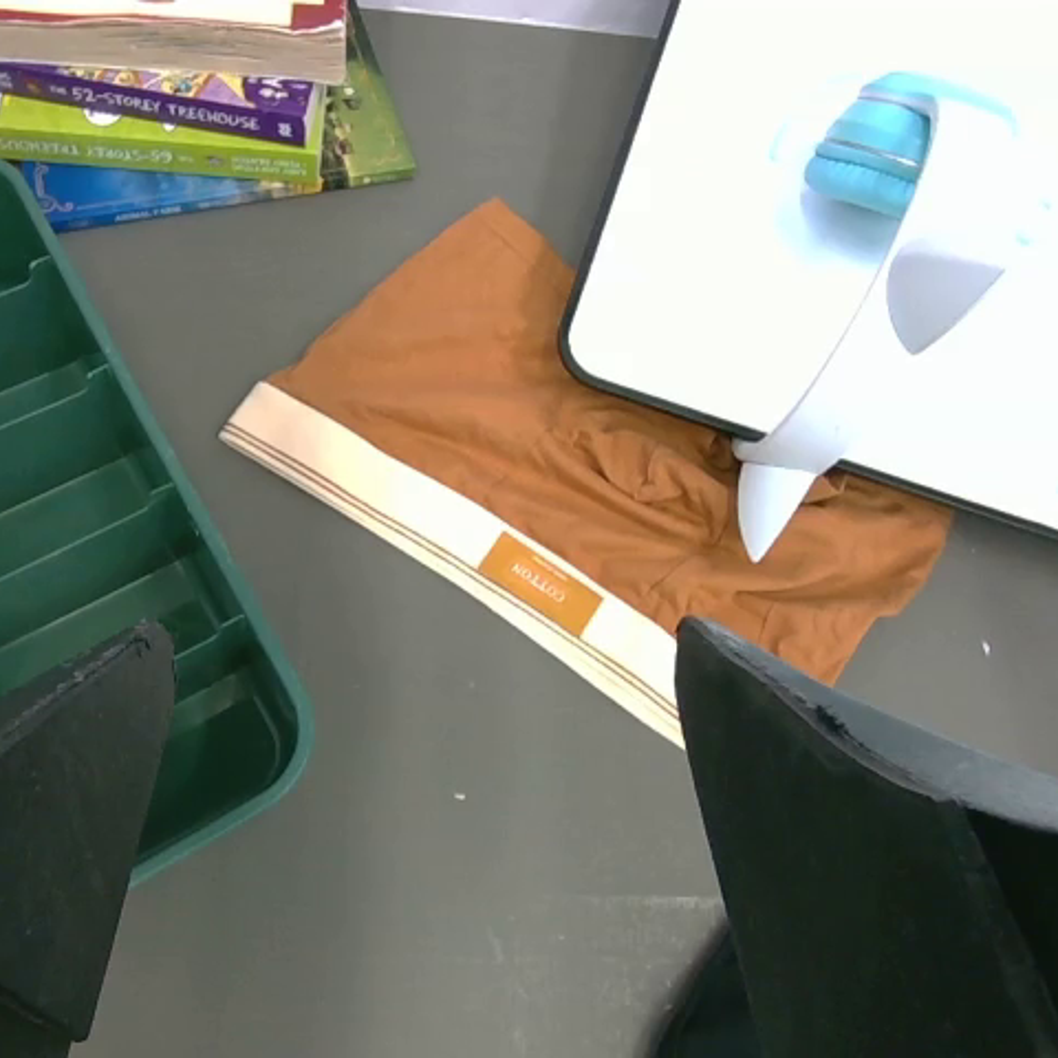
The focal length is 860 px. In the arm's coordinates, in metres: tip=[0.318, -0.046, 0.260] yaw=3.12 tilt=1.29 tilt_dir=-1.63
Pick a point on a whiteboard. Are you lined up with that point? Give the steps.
Whiteboard: at (757, 197)
Going straight down, the gripper lands at: (357, 802)
Gap right in the picture ≈ 0.190 m
Gap up in the picture ≈ 0.285 m
Picture right, in the arm's axes = (cos(yaw), sin(yaw)) = (cos(3.12), sin(3.12)) = (-1.000, 0.022)
Picture up, in the arm's axes = (-sin(yaw), cos(yaw)) = (-0.022, -1.000)
Move = gap right × picture right + gap up × picture up = 0.190 × (-1.000, 0.022) + 0.285 × (-0.022, -1.000) = (-0.196, -0.281) m
New position = tip + move = (0.318, -0.046) + (-0.196, -0.281) = (0.122, -0.327) m
Distance to move = √((-0.196)² + (-0.281)²) = 0.343 m
Lined up (within 0.02 m)? 0.343 ≥ 0.02, so no
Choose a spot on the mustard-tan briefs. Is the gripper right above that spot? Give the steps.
Mustard-tan briefs: at (538, 422)
Going straight down, the gripper lands at: (357, 802)
Gap right in the picture ≈ 0.084 m
Gap up in the picture ≈ 0.181 m
Picture right, in the arm's axes = (cos(yaw), sin(yaw)) = (cos(3.12), sin(3.12)) = (-1.000, 0.022)
Picture up, in the arm's axes = (-sin(yaw), cos(yaw)) = (-0.022, -1.000)
Move = gap right × picture right + gap up × picture up = 0.084 × (-1.000, 0.022) + 0.181 × (-0.022, -1.000) = (-0.088, -0.179) m
New position = tip + move = (0.318, -0.046) + (-0.088, -0.179) = (0.230, -0.225) m
Distance to move = √((-0.088)² + (-0.179)²) = 0.199 m
Lined up (within 0.02 m)? 0.199 ≥ 0.02, so no
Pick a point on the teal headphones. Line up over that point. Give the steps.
Teal headphones: at (871, 153)
Going straight down, the gripper lands at: (357, 802)
Gap right in the picture ≈ 0.205 m
Gap up in the picture ≈ 0.250 m
Picture right, in the arm's axes = (cos(yaw), sin(yaw)) = (cos(3.12), sin(3.12)) = (-1.000, 0.022)
Picture up, in the arm's axes = (-sin(yaw), cos(yaw)) = (-0.022, -1.000)
Move = gap right × picture right + gap up × picture up = 0.205 × (-1.000, 0.022) + 0.250 × (-0.022, -1.000) = (-0.210, -0.245) m
New position = tip + move = (0.318, -0.046) + (-0.210, -0.245) = (0.108, -0.291) m
Distance to move = √((-0.210)² + (-0.245)²) = 0.323 m
Lined up to begin with (within 0.02 m)? 0.323 ≥ 0.02, so no
